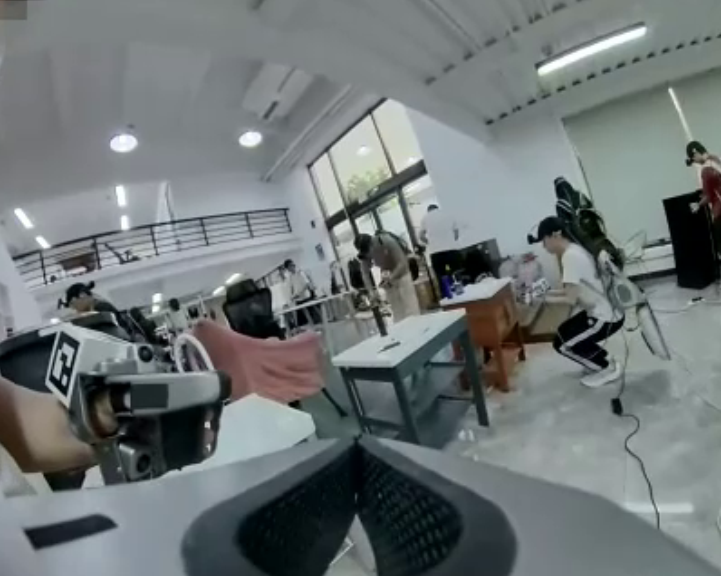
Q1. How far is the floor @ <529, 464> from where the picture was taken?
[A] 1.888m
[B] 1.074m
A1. B

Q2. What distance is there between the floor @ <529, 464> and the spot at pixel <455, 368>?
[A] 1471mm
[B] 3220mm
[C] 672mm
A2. C

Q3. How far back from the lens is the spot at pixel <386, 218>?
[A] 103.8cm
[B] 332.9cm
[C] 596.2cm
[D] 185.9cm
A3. C

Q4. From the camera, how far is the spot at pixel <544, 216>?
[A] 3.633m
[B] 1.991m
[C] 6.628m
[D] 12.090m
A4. A

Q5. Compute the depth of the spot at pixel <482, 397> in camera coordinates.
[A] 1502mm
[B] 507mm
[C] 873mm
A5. A

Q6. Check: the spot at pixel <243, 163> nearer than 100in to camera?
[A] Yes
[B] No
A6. B

